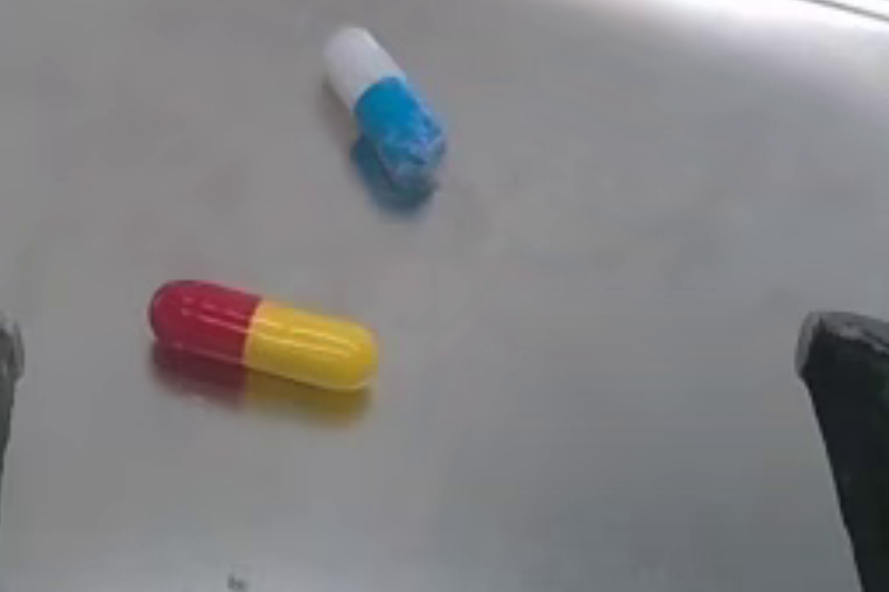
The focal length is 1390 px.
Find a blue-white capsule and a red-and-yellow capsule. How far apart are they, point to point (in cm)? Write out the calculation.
Blue-white capsule: pixel (400, 127), depth ~ 15.4 cm
Red-and-yellow capsule: pixel (204, 320), depth ~ 13.4 cm
Gap in the image plane ~ 2.9 cm
Depth gap = 15.4 - 13.4 = 2.0 cm
Straight-line distance = sqrt(gap in the image plane**2 + depth gap**2) = sqrt(2.9**2 + 2.0**2) = 3.5 cm
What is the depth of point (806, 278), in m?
0.15
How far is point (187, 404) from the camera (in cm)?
13.2
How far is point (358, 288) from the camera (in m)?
0.14
